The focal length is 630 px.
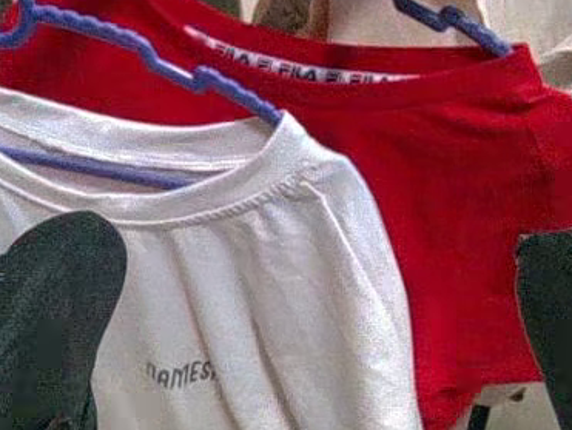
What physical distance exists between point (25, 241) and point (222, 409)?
320 mm

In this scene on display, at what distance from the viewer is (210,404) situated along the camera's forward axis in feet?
1.256

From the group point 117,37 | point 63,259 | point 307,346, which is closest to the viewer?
point 63,259

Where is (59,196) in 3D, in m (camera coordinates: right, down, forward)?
(-0.114, -0.009, 0.309)

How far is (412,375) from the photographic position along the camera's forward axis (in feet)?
1.122

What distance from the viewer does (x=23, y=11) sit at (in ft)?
0.834

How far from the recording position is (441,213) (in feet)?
1.170

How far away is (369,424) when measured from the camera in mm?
347

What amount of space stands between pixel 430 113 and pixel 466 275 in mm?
108

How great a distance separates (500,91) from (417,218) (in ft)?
0.284

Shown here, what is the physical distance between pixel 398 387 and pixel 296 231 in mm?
107

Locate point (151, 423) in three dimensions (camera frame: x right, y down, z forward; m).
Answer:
(-0.088, 0.137, 0.407)

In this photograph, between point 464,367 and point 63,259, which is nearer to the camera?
point 63,259

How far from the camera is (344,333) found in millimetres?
323

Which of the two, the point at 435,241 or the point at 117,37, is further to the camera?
the point at 435,241

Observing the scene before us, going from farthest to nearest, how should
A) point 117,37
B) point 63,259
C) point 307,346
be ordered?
point 307,346
point 117,37
point 63,259

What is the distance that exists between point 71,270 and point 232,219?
0.220 meters

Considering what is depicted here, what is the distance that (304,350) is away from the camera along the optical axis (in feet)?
1.111

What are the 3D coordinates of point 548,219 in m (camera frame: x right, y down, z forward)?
(0.141, 0.003, 0.338)

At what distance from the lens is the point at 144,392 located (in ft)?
1.287

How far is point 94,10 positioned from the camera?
35.1 centimetres
